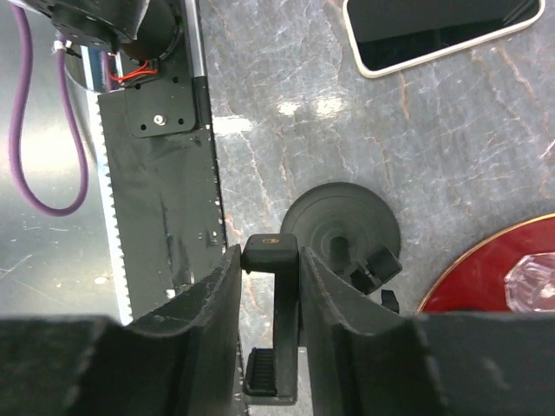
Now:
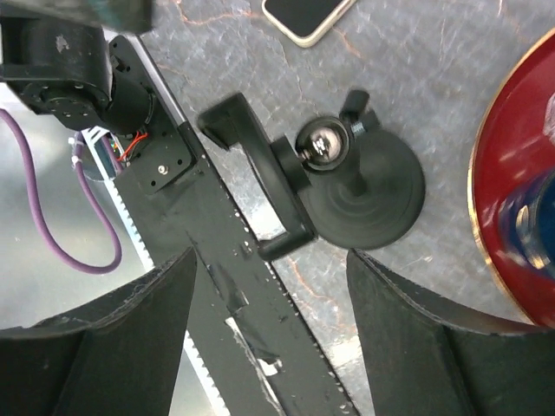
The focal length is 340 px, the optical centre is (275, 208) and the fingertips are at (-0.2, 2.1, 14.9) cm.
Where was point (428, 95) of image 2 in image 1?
[442, 193]
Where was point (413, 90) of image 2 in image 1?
[432, 180]
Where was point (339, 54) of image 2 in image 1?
[390, 103]
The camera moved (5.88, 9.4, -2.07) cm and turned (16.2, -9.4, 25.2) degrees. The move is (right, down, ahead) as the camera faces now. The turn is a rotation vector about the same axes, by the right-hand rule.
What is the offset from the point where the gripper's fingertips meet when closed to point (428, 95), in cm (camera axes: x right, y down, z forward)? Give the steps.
In image 1: (442, 193)
Lens distortion: small
Corrected for the turn = (442, 193) rotated by (-16.2, 9.4, -25.2) degrees = (512, 200)
Shift in y = 200 − 95 = 105 px
Pixels from centre = 200 − 208 = -8 px
Depth = (focal length × move down − pixels from centre × move ahead) ÷ shift = (340 × 9.4 − (-8) × (-2.07)) ÷ 105 = (3196 − 16.56) ÷ 105 = 3179.44 ÷ 105 = 30.3 cm
Right of the camera ≈ 13.8 cm
Down from the camera ≈ -10.2 cm
From the fingertips = (right, down, depth) − fingertips = (13.8, -10.2, 30.3) − (-0.2, 2.1, 14.9) = (14.0, -12.3, 15.4) cm
Would closing now pinch that exact spot? no
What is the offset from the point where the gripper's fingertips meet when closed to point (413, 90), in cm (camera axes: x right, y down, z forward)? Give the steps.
In image 1: (432, 180)
Lens distortion: small
Corrected for the turn = (432, 180) rotated by (-16.2, 9.4, -25.2) degrees = (493, 193)
Shift in y = 193 − 90 = 103 px
Pixels from centre = 193 − 208 = -15 px
Depth = (focal length × move down − pixels from centre × move ahead) ÷ shift = (340 × 9.4 − (-15) × (-2.07)) ÷ 103 = (3196 − 31.05) ÷ 103 = 3164.95 ÷ 103 = 30.7 cm
Right of the camera = (x − centre x) × depth ÷ focal length = (413 − 275) × 30.7 ÷ 340 = 12.5 cm
Down from the camera = (y − centre y) × depth ÷ focal length = (90 − 208) × 30.7 ÷ 340 = -10.7 cm
From the fingertips = (right, down, depth) − fingertips = (12.5, -10.7, 30.7) − (-0.2, 2.1, 14.9) = (12.7, -12.8, 15.8) cm
Would closing now pinch that exact spot? no
